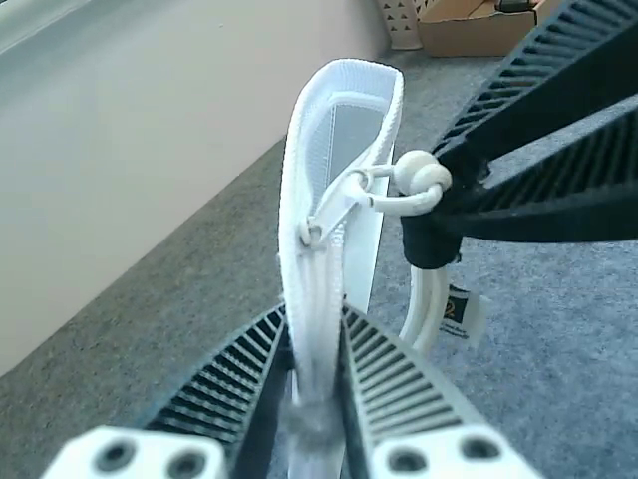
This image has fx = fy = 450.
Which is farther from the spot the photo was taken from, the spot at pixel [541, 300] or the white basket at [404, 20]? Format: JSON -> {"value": "white basket at [404, 20]"}
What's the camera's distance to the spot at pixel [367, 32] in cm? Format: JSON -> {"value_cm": 75.9}
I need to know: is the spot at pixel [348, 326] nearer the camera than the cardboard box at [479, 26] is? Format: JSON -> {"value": true}
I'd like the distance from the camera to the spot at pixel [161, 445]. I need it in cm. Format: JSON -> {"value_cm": 7.5}
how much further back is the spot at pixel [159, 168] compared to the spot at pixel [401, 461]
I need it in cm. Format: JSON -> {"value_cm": 51.9}
